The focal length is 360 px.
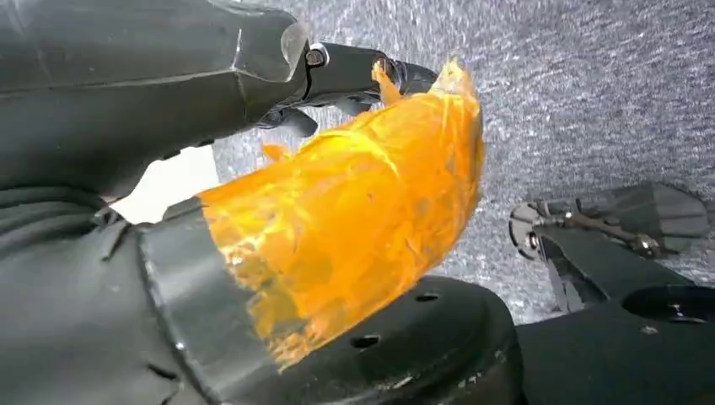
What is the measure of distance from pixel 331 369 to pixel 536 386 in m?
0.084

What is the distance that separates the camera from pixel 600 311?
0.182 metres

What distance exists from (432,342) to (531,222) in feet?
1.706

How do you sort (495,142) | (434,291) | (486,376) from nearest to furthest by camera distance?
(486,376), (434,291), (495,142)

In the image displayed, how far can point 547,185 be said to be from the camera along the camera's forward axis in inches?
21.31

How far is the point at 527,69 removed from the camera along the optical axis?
52.7 centimetres

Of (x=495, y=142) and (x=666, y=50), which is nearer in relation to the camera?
(x=666, y=50)

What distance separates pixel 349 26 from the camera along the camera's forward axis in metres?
0.725

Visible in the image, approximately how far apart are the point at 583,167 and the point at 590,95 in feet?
0.319

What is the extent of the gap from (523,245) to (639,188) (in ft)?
0.581

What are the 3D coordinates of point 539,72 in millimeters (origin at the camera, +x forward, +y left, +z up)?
(517, -253, 191)

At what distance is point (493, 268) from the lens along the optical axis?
0.627 m

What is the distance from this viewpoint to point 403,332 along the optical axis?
0.103 meters

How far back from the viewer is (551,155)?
0.529 meters

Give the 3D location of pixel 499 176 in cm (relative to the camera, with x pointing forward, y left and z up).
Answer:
(58.7, -22.1, 4.5)

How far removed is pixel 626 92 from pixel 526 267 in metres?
0.287

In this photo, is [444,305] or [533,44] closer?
[444,305]

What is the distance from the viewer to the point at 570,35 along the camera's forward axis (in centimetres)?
48.2

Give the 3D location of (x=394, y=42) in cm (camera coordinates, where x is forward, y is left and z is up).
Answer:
(66.5, -5.6, 29.9)

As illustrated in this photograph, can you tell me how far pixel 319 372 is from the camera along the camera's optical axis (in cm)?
9.2

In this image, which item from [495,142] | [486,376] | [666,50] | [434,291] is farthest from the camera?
[495,142]

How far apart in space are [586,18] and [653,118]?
0.154 m
